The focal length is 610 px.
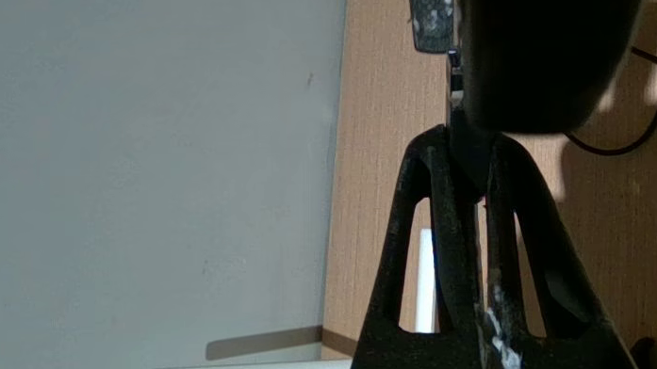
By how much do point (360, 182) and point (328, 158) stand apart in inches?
1.76

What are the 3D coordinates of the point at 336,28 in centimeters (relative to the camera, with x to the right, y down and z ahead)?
(1.0, -15.4, 60.5)

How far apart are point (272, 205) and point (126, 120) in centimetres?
14.3

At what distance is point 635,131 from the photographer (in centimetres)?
36.7

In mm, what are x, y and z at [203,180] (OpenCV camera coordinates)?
(-99, -4, 515)

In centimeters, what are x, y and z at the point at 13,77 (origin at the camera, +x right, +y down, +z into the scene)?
(-20.5, -7.1, 43.4)

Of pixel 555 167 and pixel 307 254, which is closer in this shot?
pixel 555 167

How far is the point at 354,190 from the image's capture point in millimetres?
574

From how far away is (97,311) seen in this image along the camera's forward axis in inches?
18.17

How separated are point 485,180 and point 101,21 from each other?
428 millimetres

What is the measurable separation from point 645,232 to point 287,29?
359 millimetres

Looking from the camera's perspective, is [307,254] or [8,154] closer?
[8,154]

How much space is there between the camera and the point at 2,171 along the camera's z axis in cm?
42.8

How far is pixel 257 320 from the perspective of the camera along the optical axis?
1.781 ft

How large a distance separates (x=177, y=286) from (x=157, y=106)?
14.1 cm

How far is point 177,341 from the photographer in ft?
1.635

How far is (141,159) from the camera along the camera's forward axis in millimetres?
484

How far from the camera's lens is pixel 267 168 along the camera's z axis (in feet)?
1.812

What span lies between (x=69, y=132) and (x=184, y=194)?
0.095 m

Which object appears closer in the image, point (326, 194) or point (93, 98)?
point (93, 98)

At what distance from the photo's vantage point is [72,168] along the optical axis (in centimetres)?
45.4
